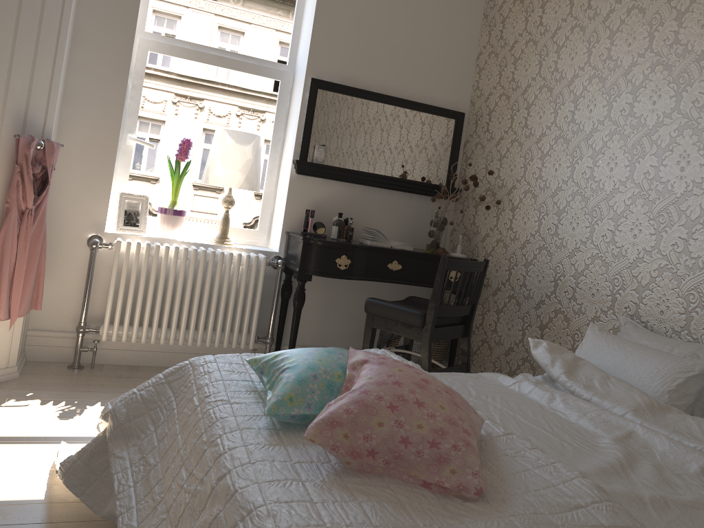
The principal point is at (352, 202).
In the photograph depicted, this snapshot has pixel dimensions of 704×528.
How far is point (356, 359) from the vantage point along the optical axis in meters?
1.44

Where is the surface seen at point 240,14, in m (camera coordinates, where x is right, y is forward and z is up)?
(-0.67, 3.69, 1.15)

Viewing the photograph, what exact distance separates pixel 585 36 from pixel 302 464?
2623 millimetres

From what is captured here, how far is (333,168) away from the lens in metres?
3.57

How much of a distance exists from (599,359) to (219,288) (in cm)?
202

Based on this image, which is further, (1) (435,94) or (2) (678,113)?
(1) (435,94)

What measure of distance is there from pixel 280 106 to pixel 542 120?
5.10ft

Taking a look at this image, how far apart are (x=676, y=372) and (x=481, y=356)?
1.56 m

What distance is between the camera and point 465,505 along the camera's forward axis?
1.10 meters

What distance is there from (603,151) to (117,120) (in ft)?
8.00

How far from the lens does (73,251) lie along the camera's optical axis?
314 cm

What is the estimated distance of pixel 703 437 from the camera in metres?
1.63

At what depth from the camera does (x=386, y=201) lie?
12.4 feet

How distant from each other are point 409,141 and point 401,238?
2.00 ft

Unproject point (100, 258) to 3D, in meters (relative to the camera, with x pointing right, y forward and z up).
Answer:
(-1.33, 3.19, -0.29)

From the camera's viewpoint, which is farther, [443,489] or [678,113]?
[678,113]

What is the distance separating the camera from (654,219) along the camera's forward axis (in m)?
2.50

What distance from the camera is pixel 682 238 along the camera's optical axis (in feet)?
7.76

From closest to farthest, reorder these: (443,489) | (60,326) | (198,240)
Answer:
(443,489), (60,326), (198,240)

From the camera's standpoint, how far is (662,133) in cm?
253

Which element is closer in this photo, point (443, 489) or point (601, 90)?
point (443, 489)

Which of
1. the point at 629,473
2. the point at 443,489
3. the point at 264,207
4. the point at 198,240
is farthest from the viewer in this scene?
the point at 264,207

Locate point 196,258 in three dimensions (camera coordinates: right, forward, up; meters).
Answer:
(-0.83, 3.26, -0.30)
